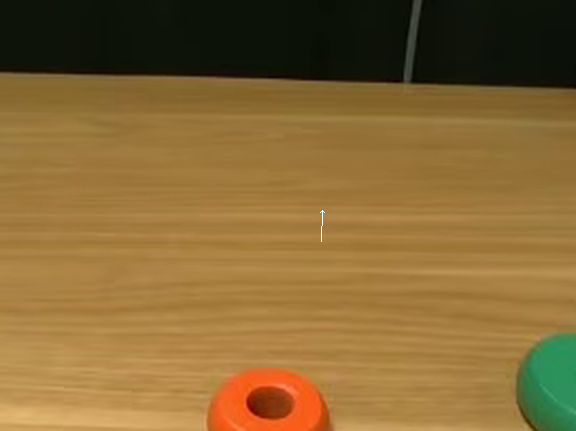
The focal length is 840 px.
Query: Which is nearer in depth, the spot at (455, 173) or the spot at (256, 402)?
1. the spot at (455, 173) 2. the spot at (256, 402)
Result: 2
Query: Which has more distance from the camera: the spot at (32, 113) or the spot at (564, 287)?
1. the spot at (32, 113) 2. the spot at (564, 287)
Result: 1
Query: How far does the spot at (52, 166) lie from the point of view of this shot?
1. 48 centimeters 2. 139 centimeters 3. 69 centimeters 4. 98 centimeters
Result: 1
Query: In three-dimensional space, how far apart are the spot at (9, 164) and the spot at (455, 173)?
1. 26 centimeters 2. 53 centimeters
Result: 1
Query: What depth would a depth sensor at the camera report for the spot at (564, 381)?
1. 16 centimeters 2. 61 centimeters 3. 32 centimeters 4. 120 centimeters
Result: 3
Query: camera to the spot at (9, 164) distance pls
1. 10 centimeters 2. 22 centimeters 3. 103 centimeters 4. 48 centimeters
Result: 4
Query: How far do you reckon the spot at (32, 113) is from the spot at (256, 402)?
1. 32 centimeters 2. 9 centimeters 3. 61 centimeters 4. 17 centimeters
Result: 1
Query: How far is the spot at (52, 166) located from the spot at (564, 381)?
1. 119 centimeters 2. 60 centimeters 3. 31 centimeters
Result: 3
